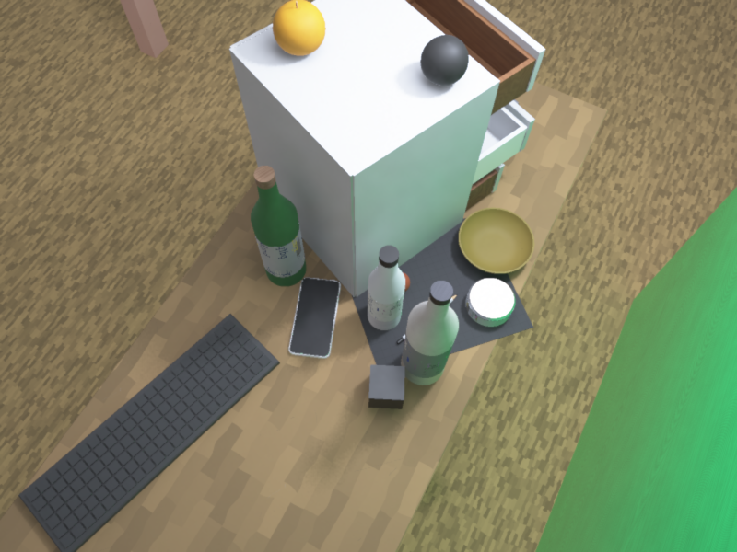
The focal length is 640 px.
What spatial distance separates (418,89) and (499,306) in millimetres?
422

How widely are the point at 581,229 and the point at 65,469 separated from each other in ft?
5.252

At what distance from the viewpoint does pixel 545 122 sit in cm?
136.2

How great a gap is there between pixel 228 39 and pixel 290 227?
5.354 feet

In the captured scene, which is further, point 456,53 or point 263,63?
point 263,63

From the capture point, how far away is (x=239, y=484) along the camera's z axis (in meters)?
1.025

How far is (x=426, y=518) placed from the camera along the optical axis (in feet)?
5.368

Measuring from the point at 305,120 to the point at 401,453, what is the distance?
552mm

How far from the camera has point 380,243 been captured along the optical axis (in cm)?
106.1

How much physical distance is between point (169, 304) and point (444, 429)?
1.766 feet

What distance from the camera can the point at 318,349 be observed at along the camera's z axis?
3.675 feet

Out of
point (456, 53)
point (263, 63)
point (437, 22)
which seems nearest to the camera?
point (456, 53)

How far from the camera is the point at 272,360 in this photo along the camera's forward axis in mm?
1104

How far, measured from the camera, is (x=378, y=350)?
112.8cm

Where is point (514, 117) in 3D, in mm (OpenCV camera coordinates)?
(262, -285, 1149)

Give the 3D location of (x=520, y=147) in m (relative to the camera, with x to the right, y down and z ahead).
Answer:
(0.283, -0.239, 1.190)

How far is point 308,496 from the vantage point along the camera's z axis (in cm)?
101.8

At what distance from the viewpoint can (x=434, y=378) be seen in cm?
107.8

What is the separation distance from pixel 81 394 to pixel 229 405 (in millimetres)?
909

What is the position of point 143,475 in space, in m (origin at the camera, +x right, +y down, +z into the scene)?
(-0.357, 0.316, 1.014)

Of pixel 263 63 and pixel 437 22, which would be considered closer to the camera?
pixel 263 63

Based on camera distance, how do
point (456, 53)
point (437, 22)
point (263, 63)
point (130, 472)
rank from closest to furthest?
1. point (456, 53)
2. point (263, 63)
3. point (130, 472)
4. point (437, 22)
